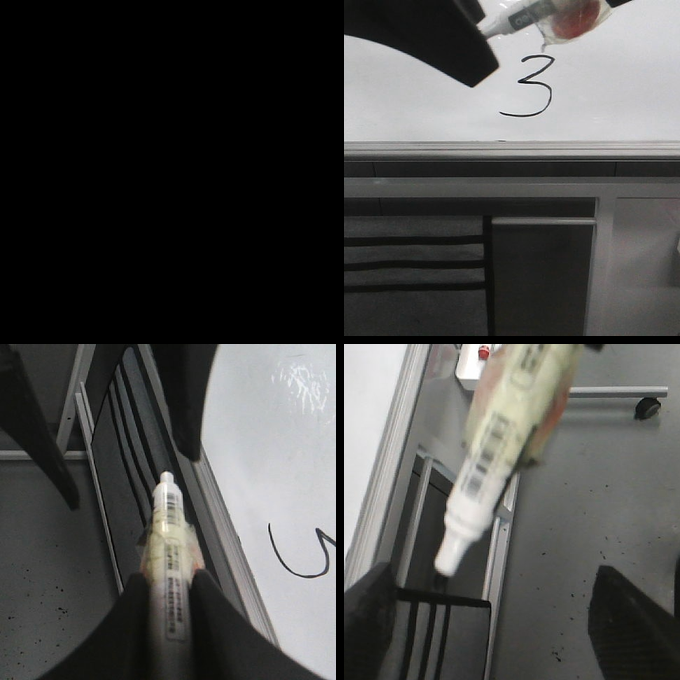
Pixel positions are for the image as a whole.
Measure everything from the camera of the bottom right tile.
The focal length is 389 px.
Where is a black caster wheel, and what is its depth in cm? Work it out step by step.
Pixel: (647, 406)
Edge pixels: (647, 398), (647, 418)
Span in the image = 418 - 398 = 20 px
Physical span ~ 5.7 cm
Depth = focal length * physical span / span in the image = 389 * 5.7 / 20 = 110.9 cm
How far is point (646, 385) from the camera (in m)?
1.142
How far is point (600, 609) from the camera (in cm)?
10.7
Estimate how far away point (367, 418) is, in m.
0.300
